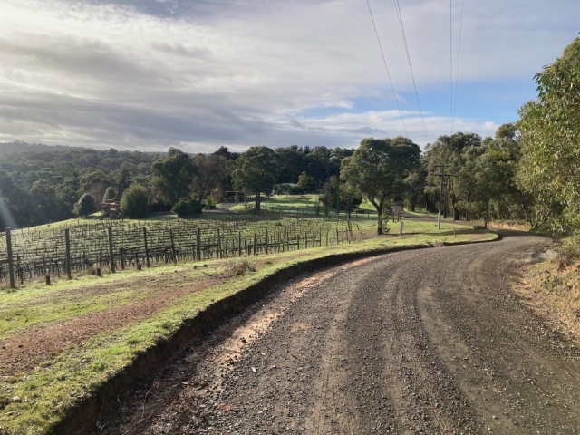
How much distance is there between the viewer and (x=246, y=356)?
672cm

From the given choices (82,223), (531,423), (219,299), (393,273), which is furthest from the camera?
(82,223)

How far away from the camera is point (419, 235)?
1430 inches

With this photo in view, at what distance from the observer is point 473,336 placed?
7.77 m

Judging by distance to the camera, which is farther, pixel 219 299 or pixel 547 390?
pixel 219 299

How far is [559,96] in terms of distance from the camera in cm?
800

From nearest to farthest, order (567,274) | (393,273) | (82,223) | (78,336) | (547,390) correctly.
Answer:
(547,390)
(78,336)
(567,274)
(393,273)
(82,223)

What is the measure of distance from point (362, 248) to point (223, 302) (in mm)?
13522

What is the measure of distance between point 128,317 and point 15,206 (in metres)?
88.3

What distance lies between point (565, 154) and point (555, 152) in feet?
1.07

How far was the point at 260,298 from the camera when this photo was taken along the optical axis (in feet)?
35.8

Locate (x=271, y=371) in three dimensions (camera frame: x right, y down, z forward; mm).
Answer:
(-290, 2395, 6125)

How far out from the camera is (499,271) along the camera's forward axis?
15.3 metres

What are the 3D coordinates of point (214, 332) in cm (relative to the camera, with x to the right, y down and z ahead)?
(-155, 235, 807)

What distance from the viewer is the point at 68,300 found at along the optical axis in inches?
436

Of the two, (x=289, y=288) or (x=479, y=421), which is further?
(x=289, y=288)

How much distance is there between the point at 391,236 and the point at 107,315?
31.4 metres

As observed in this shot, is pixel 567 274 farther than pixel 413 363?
Yes

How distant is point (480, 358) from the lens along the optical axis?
6.71 meters

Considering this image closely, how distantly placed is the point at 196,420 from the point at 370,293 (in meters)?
7.25

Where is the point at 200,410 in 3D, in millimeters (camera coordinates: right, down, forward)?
(-1132, 2453, 4980)

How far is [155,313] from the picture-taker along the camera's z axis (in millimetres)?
8539

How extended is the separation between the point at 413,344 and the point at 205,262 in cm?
1597
